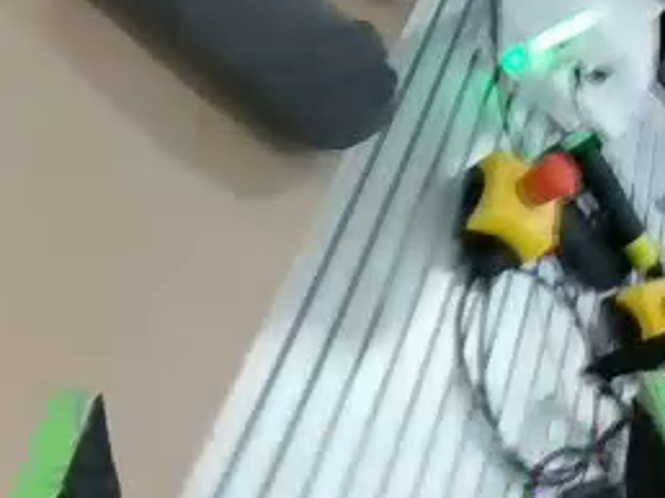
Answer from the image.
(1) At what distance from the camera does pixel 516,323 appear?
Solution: Pixel 516,323 appears at a camera distance of 82.4 cm.
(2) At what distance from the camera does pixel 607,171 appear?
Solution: Pixel 607,171 appears at a camera distance of 91.2 cm.
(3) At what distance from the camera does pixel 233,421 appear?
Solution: Pixel 233,421 appears at a camera distance of 61.2 cm.
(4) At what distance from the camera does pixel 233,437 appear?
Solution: Pixel 233,437 appears at a camera distance of 60.7 cm.
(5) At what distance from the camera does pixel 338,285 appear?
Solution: Pixel 338,285 appears at a camera distance of 71.6 cm.
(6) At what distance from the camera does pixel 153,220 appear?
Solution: Pixel 153,220 appears at a camera distance of 45.7 cm.
